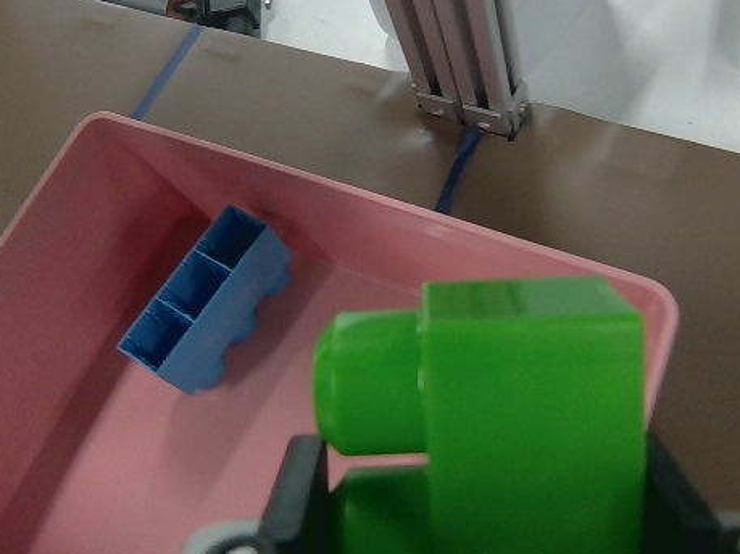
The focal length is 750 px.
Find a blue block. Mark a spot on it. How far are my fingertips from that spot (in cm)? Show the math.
Where the fingertips would meet: at (472, 470), depth ≈ 16.0 cm
Blue block: at (200, 313), depth ≈ 38.6 cm
Ahead = object depth - fingertip depth = 38.6 - 16.0 = 22.6 cm
Right of the fingertips ≈ -12.3 cm
Down from the fingertips ≈ 0.0 cm
Total distance = sqrt(ahead^2 + right^2 + down^2) = sqrt(22.6^2 + (-12.3)^2 + 0.0^2) = 25.7 cm
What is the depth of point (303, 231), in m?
0.429
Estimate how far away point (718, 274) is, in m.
0.402
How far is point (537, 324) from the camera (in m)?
0.130
